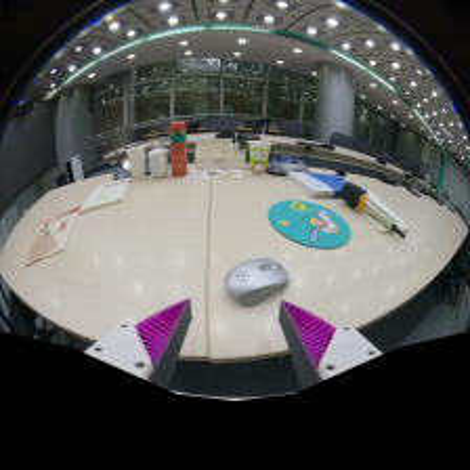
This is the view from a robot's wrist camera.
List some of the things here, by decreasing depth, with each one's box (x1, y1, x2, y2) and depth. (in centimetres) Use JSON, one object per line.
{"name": "green paper cup", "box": [248, 141, 271, 174], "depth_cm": 63.8}
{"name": "white mug", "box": [147, 147, 170, 178], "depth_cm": 62.0}
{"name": "blue and white book", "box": [287, 172, 346, 197], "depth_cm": 59.0}
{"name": "red bottle", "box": [170, 122, 187, 176], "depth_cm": 57.5}
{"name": "white notebook", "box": [80, 180, 128, 214], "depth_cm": 53.9}
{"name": "teal round mouse pad", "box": [269, 199, 350, 250], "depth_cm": 42.0}
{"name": "silver computer mouse", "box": [225, 258, 290, 306], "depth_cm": 24.2}

